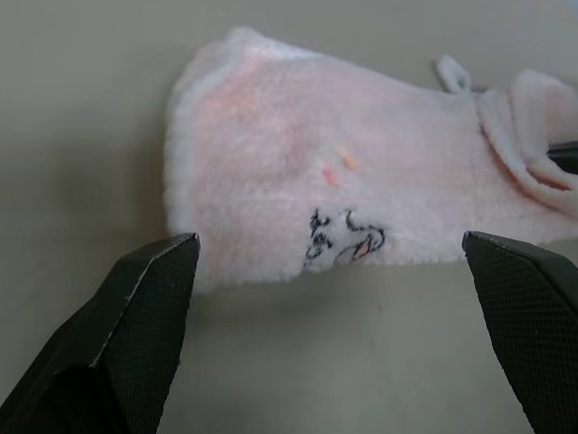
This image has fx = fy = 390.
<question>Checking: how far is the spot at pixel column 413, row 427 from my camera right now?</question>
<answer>Around 5.2 inches.</answer>
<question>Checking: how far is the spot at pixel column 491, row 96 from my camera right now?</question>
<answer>Around 9.7 inches.</answer>
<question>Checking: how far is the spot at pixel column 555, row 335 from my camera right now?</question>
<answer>Around 2.6 inches.</answer>
